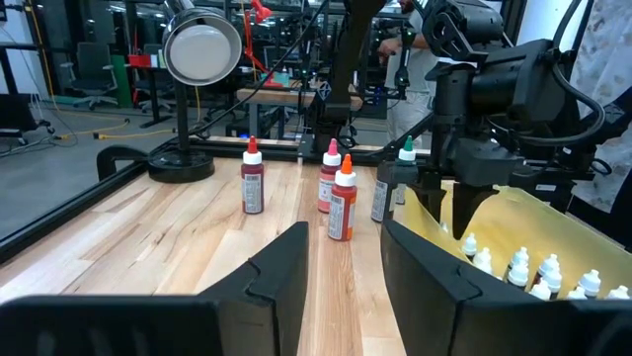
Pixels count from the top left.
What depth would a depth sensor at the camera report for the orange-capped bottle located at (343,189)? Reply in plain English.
The range from the camera to the orange-capped bottle located at (343,189) is 422 millimetres.
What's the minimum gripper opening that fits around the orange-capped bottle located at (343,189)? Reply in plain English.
The real width of the orange-capped bottle located at (343,189) is roughly 33 millimetres.
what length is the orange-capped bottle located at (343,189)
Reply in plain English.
The true length of the orange-capped bottle located at (343,189), not its pixel size, is 118 millimetres.
